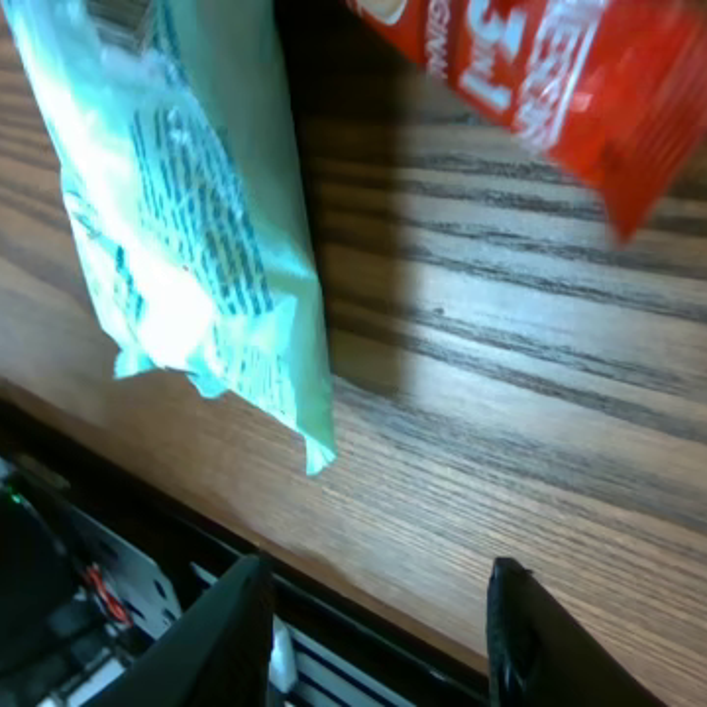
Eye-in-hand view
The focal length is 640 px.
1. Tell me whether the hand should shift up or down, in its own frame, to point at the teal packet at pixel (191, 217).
up
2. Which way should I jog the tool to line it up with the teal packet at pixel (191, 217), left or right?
left
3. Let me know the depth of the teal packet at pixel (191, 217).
roughly 12.3 cm
